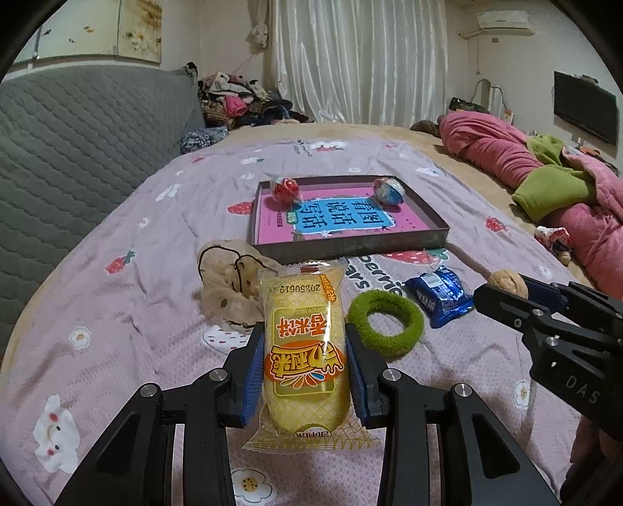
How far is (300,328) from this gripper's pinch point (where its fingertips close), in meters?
0.026

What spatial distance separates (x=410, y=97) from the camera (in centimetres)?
219.3

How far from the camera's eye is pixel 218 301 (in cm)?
22.5

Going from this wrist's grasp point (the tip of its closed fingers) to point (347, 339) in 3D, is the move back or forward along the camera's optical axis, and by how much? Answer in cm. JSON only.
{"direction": "back", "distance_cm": 2.5}

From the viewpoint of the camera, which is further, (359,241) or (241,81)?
(241,81)

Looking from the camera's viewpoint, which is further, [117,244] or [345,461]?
[117,244]

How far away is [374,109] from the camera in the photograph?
2.246 meters

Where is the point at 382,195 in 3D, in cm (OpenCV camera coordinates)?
(14.0, -13.4, 42.1)

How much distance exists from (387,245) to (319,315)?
25.3 cm

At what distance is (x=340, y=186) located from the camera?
49.9 cm

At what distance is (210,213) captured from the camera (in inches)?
17.03

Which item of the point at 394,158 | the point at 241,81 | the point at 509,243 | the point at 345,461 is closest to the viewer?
the point at 345,461

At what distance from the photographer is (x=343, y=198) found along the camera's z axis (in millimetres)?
468

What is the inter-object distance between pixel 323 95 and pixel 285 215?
236.2 centimetres

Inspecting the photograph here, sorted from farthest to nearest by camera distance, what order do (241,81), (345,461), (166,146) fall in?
1. (241,81)
2. (166,146)
3. (345,461)

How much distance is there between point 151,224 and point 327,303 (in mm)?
448

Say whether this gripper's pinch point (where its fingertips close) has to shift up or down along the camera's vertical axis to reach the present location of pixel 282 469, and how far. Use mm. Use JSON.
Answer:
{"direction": "down", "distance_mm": 110}

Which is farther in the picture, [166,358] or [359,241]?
[359,241]

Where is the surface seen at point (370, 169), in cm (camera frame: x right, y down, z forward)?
(16.4, -25.5, 58.2)

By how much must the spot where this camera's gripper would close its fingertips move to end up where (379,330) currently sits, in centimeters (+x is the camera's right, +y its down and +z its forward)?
(7.1, 2.8, 9.5)

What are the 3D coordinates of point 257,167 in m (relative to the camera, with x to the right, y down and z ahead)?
(-0.136, -0.267, 0.603)

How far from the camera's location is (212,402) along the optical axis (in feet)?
0.209

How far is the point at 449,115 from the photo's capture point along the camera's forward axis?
79.4 centimetres

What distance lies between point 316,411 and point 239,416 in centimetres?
3.6

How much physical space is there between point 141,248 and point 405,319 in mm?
408

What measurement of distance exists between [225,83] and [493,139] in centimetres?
192.5

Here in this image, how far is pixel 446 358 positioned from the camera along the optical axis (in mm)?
187
